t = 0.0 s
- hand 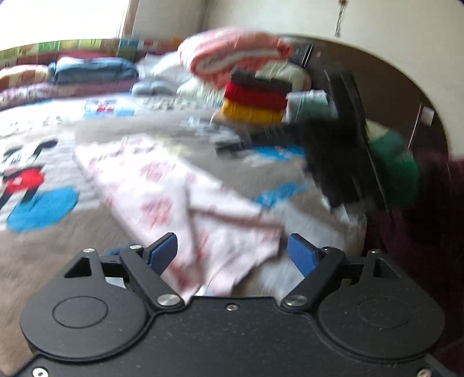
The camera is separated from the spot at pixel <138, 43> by 1349 millimetres.
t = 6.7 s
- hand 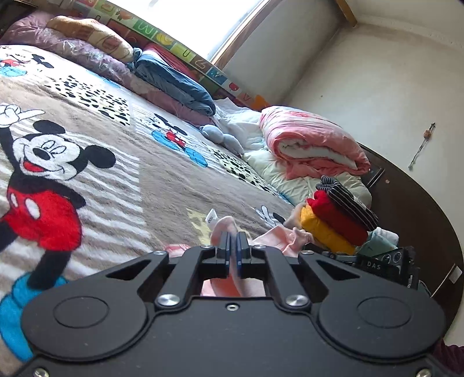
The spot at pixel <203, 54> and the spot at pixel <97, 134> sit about 1532 millimetres from each other.
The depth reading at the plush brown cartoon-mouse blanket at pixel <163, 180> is 351 millimetres.
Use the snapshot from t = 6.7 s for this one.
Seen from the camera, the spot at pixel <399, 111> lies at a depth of 1121 millimetres.
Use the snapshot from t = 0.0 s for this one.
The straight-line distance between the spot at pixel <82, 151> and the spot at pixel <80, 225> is 208 millimetres.
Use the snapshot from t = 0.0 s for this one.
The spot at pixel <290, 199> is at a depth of 334 millimetres.
